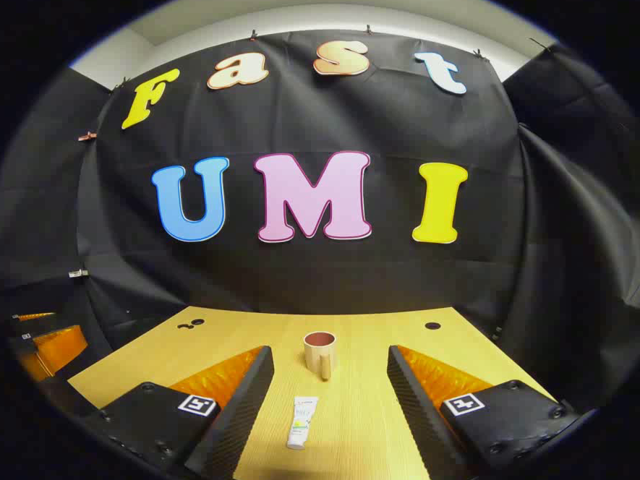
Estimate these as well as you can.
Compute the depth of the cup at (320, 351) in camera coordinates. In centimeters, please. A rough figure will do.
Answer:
45 cm
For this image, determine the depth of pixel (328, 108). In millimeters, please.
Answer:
625 mm
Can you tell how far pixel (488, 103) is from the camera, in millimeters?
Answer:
568 mm
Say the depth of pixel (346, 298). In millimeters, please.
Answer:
777 mm
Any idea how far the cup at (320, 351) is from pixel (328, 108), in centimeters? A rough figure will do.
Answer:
77 cm
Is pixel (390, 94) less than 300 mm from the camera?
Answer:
Nope
